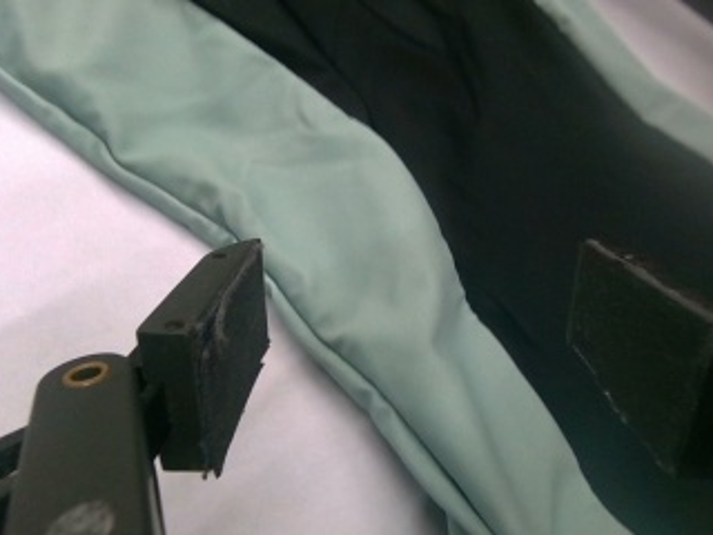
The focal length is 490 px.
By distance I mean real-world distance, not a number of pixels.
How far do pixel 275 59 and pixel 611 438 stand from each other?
0.614ft

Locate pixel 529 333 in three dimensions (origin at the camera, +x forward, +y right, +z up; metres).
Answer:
(0.178, 0.064, -0.024)

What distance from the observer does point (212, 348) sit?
73mm

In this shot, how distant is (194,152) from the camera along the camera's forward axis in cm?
16.7

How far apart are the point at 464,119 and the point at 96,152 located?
0.501 feet

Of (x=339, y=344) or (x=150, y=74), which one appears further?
(x=150, y=74)

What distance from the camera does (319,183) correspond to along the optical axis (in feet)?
0.55

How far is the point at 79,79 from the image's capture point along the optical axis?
16.4cm

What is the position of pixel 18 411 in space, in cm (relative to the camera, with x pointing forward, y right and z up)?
(12.8, -8.8, -3.8)

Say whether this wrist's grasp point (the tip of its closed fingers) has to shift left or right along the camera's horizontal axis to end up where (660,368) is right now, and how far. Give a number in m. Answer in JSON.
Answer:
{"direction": "right", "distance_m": 0.037}

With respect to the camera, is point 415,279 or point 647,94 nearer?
point 415,279

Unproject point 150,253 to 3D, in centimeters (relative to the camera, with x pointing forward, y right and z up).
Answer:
(15.9, -6.7, 0.5)

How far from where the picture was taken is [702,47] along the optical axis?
366mm

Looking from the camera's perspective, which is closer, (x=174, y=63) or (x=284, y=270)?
(x=284, y=270)

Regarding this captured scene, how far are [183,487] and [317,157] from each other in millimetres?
111

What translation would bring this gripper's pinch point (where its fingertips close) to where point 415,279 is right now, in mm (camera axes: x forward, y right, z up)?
(35, 5, -2)

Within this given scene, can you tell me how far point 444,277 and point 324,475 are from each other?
70mm

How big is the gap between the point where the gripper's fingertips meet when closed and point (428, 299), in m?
0.03

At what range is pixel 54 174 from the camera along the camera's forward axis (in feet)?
0.53

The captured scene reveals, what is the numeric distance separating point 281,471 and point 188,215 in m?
0.09

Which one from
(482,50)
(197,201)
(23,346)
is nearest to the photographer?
(23,346)

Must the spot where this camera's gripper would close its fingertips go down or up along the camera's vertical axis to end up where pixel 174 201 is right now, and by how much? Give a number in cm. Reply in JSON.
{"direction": "up", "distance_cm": 2.4}

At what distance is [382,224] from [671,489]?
0.463 feet

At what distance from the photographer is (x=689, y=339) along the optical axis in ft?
0.23

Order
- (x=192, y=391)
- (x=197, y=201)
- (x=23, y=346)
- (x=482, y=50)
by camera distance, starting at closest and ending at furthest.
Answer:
1. (x=192, y=391)
2. (x=23, y=346)
3. (x=197, y=201)
4. (x=482, y=50)

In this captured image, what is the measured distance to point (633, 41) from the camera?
33.6cm

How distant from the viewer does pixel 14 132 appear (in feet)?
0.54
